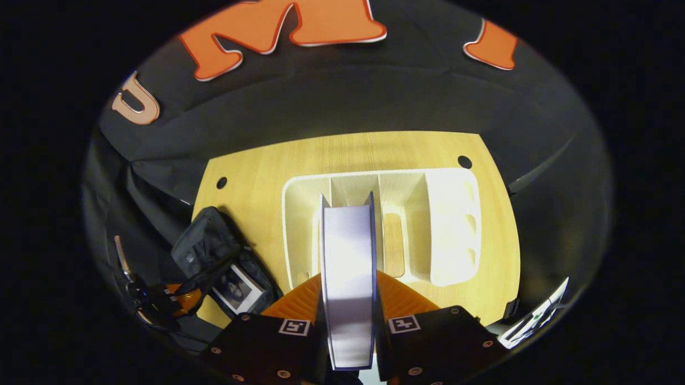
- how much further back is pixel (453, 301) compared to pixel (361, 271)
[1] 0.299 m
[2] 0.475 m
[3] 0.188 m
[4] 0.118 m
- 3
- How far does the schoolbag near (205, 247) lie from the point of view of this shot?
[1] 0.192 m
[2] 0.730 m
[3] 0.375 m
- 3
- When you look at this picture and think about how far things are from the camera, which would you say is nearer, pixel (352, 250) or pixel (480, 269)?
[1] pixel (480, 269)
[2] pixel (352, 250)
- 2
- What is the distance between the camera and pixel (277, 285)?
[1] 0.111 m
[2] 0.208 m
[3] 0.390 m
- 3
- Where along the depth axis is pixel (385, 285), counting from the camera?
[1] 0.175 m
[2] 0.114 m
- 2
